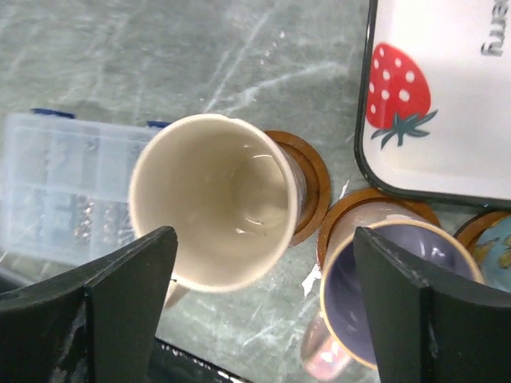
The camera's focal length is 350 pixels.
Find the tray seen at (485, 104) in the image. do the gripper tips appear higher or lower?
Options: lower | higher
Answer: lower
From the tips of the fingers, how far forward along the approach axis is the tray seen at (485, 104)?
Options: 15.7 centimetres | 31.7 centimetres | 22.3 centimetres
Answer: 15.7 centimetres
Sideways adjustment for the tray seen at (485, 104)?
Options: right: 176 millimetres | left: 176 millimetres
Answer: right: 176 millimetres
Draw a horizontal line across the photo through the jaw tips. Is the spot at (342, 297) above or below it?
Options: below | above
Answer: below
